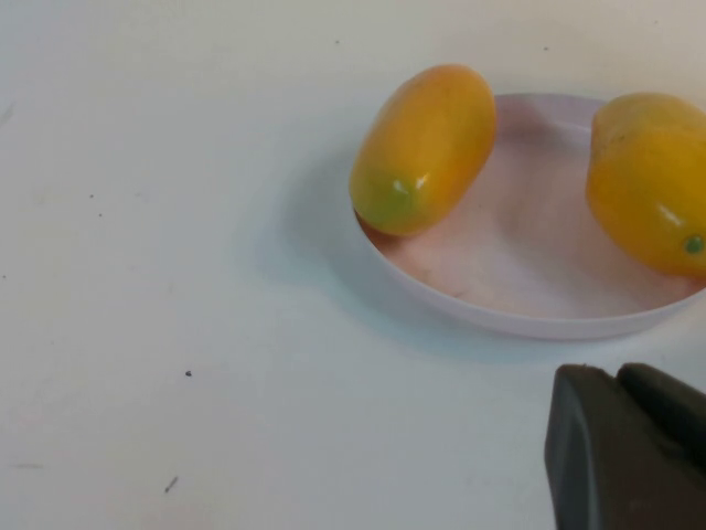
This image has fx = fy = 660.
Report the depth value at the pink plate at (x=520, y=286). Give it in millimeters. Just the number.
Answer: 295
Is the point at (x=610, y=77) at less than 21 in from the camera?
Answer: yep
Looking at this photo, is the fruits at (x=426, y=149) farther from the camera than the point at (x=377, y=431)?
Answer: yep
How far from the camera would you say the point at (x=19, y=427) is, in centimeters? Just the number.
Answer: 27.0
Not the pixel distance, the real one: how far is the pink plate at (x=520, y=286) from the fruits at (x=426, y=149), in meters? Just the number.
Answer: 0.073
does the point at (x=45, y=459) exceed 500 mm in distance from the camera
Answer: nope
